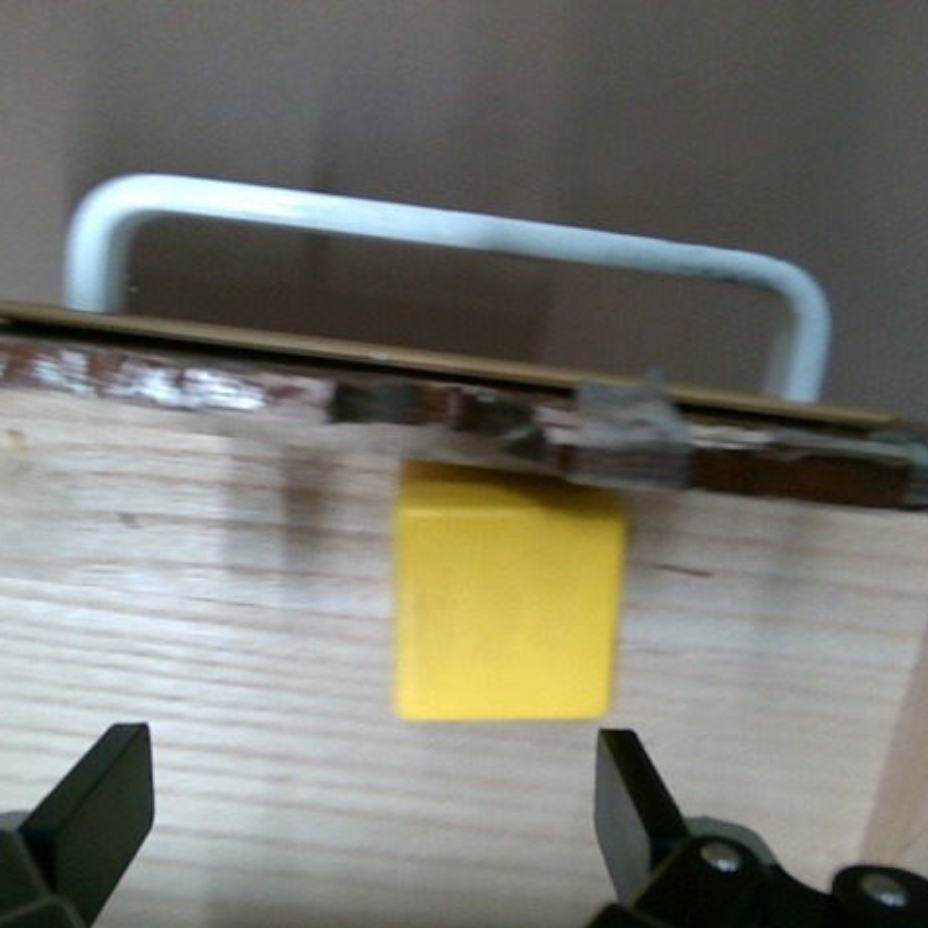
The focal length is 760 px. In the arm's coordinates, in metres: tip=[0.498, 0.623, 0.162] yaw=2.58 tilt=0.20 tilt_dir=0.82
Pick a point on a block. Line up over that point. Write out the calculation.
Block: at (503, 594)
Where the gripper would land: (385, 716)
Offset right in the image ≈ 0.027 m
Offset up in the image ≈ 0.031 m
Image right, in the arm's axes = (cos(yaw), sin(yaw)) = (cos(2.58), sin(2.58)) = (-0.846, 0.533)
Image up, in the arm's axes = (-sin(yaw), cos(yaw)) = (-0.533, -0.846)
Move = offset right · image right + offset up · image up = 0.027 · (-0.846, 0.533) + 0.031 · (-0.533, -0.846) = (-0.039, -0.012) m
Goal = tip + move = (0.498, 0.623) + (-0.039, -0.012) = (0.459, 0.611) m
Distance to move = √((-0.039)² + (-0.012)²) = 0.041 m
Lined up already (within 0.02 m)? 0.041 ≥ 0.02, so no
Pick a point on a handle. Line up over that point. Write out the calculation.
Handle: at (448, 227)
Where the gripper would land: (385, 716)
Offset right in the image ≈ 0.015 m
Offset up in the image ≈ 0.108 m
Image right, in the arm's axes = (cos(yaw), sin(yaw)) = (cos(2.58), sin(2.58)) = (-0.846, 0.533)
Image up, in the arm's axes = (-sin(yaw), cos(yaw)) = (-0.533, -0.846)
Move = offset right · image right + offset up · image up = 0.015 · (-0.846, 0.533) + 0.108 · (-0.533, -0.846) = (-0.070, -0.083) m
Goal = tip + move = (0.498, 0.623) + (-0.070, -0.083) = (0.428, 0.540) m
Distance to move = √((-0.070)² + (-0.083)²) = 0.109 m
Lined up already (within 0.02 m)? 0.109 ≥ 0.02, so no
